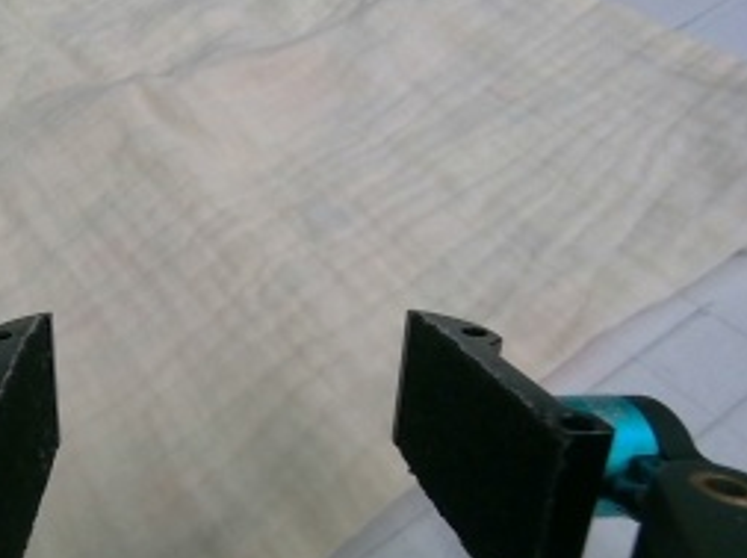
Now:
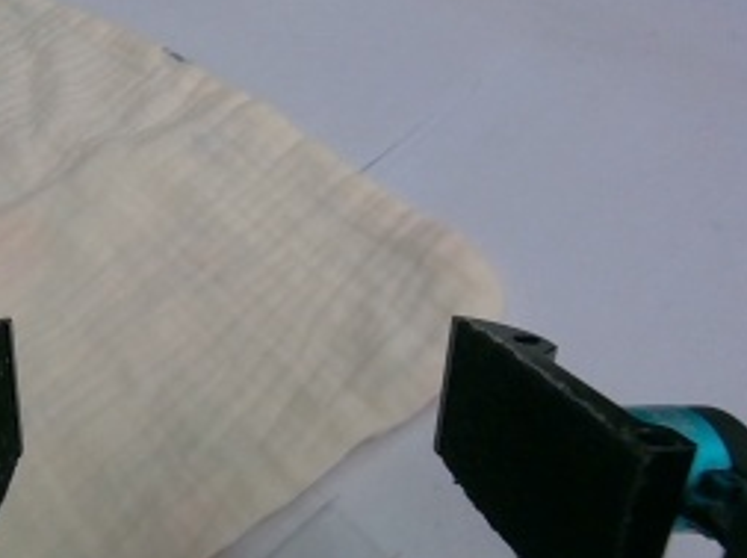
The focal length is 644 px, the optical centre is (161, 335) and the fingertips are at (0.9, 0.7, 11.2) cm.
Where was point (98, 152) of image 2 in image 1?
[382, 1]
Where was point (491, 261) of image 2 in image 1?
out of view
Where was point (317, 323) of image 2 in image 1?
[657, 151]
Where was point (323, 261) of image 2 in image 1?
[648, 102]
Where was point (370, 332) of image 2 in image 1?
[725, 159]
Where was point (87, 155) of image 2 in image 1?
[368, 4]
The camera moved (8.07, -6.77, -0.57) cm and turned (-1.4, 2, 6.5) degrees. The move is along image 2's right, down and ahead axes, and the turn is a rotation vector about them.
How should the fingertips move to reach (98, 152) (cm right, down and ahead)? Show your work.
In image 1: (382, 1)
Lens distortion: small
Without the rotation = (382, 1) rotated by (1.4, -2, -6.5) degrees = (320, -37)
Parallax in x = 320 - 98 = 222 px
Pixels from centre = 320 - 161 = 159 px
Depth = (focal length × move right - pixels from centre × move ahead) / parallax = (644 × 8.07 - 159 × (-0.57)) / 222 = (5197.08 - (-90.63)) / 222 = 5287.71 / 222 = 23.8 cm
Right of the camera = (x - centre x) × depth / focal length = (98 - 161) × 23.8 / 644 = -2.3 cm
Down from the camera = (y - centre y) × depth / focal length = (152 - 335) × 23.8 / 644 = -6.8 cm
Offset = (right, down, depth) - fingertips = (-2.3, -6.8, 23.8) - (0.9, 0.7, 11.2) = (-3.2, -7.5, 12.6) cm
Would closing now pinch that exact spot? no
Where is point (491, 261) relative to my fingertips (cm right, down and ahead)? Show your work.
In image 1: out of view, so can't triangulate
Depth ≈ 18.9 cm
Right of the camera = (x - centre x) × depth / focal length = (491 - 161) × 18.9 / 644 = 9.7 cm
Down from the camera = (y - centre y) × depth / focal length = (261 - 335) × 18.9 / 644 = -2.2 cm
Offset = (right, down, depth) - fingertips = (9.7, -2.2, 18.9) - (0.9, 0.7, 11.2) = (8.8, -2.9, 7.7) cm
Would closing now pinch that exact spot? no
